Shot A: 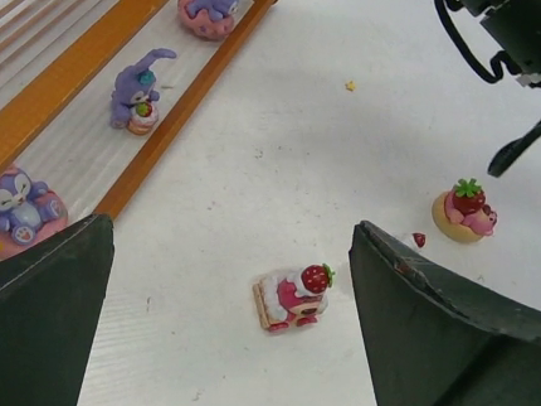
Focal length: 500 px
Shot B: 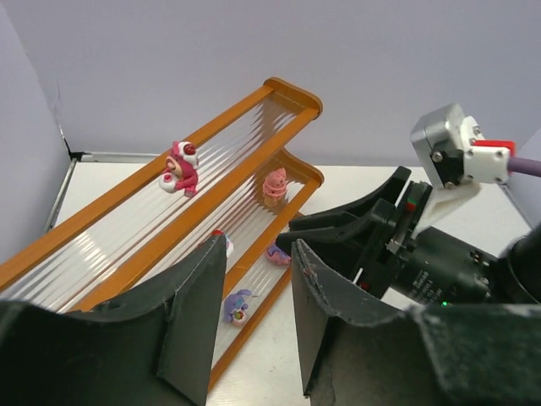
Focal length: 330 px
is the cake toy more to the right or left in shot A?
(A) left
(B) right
B
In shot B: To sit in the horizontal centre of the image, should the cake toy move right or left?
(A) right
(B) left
A
